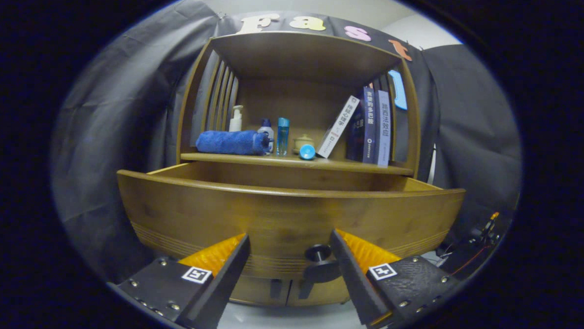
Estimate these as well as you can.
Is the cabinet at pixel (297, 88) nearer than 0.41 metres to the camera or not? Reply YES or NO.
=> NO.
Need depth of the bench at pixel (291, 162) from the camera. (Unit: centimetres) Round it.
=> 30 centimetres.
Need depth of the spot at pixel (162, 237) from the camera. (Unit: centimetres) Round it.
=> 13 centimetres.
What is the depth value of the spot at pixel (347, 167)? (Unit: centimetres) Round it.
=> 31 centimetres.
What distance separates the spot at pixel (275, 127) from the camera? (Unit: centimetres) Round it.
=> 63 centimetres.
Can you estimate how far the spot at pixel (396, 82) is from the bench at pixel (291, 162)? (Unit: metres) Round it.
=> 0.93 metres.
